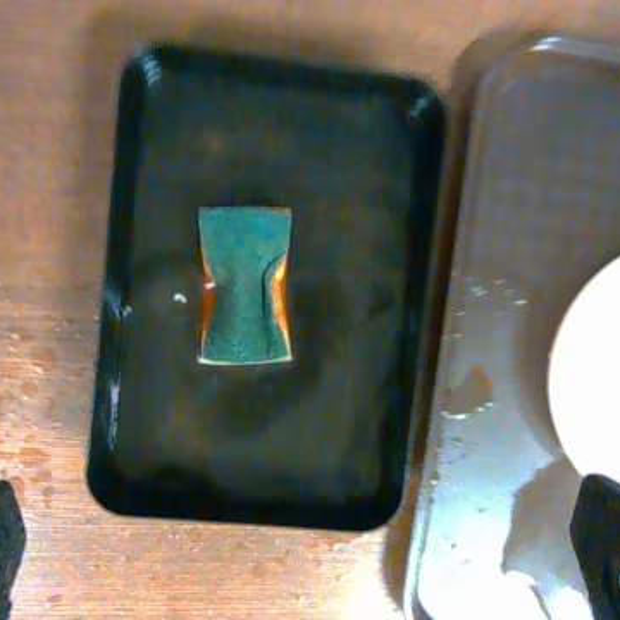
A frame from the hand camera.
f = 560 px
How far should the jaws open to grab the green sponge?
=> approximately 0.047 m
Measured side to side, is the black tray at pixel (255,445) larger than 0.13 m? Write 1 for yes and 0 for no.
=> 1
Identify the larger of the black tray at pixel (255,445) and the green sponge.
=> the black tray
